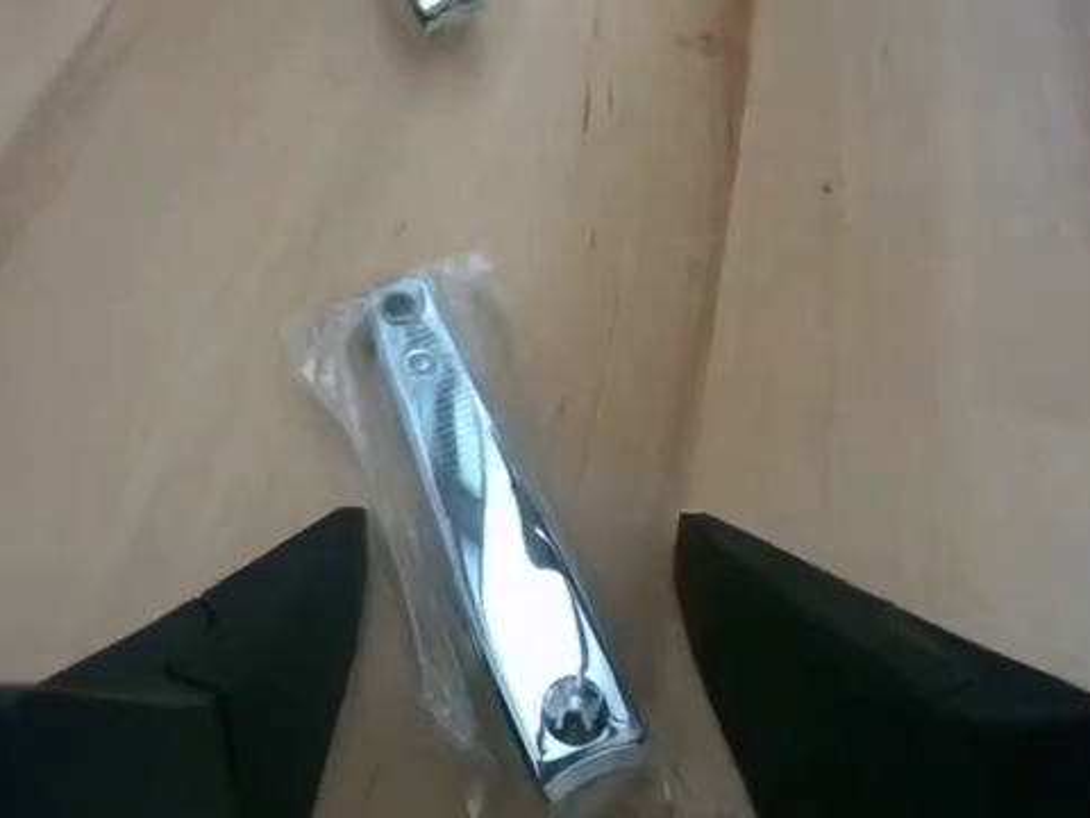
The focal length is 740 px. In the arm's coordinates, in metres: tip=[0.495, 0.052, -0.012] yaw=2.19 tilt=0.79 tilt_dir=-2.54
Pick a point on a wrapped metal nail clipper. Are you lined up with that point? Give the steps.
Wrapped metal nail clipper: at (475, 535)
Where the gripper would land if it went straight down: (535, 539)
Gap right in the image ≈ -0.009 m
Gap up in the image ≈ -0.004 m
Image right, in the arm's axes = (cos(yaw), sin(yaw)) = (cos(2.19), sin(2.19)) = (-0.580, 0.814)
Image up, in the arm's axes = (-sin(yaw), cos(yaw)) = (-0.814, -0.580)
Move = gap right × image right + gap up × image up = -0.009 × (-0.580, 0.814) + (-0.004) × (-0.814, -0.580) = (0.008, -0.005) m
New position = tip + move = (0.495, 0.052) + (0.008, -0.005) = (0.503, 0.047) m
Distance to move = √(0.008² + (-0.005)²) = 0.009 m
Lined up (within 0.02 m)? 0.009 < 0.02, so yes
